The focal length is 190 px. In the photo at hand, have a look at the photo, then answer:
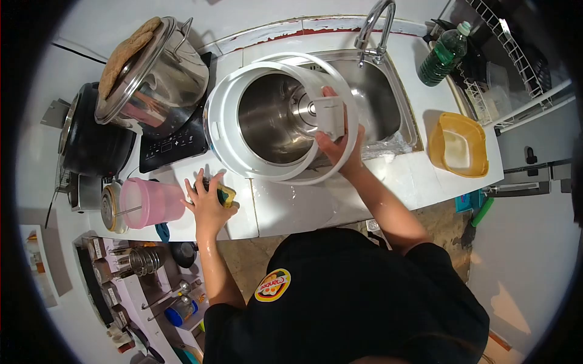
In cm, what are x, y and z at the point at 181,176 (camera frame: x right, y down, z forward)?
(-34.2, -0.5, 46.6)

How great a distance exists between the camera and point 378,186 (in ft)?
0.982

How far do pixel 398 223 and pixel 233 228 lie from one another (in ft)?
1.220

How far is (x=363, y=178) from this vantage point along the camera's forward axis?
30.1 centimetres

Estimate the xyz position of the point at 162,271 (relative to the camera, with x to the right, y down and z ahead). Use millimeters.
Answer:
(-896, 606, 862)

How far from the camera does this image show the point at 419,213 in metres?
1.203

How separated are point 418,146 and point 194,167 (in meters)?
0.611

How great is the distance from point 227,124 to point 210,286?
341mm

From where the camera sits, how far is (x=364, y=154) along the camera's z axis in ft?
1.399

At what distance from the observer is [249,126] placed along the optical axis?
1.309 feet

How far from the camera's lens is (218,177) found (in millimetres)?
411

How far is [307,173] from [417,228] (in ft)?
0.894

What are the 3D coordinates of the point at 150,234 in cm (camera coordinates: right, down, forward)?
(-79.8, 30.1, 72.9)

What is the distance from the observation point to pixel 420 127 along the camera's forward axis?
417mm

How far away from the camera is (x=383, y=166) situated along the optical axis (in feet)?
1.381

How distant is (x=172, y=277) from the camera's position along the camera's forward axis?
3.480 feet

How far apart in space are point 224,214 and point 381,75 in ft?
1.930

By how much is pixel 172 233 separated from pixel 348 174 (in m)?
0.524
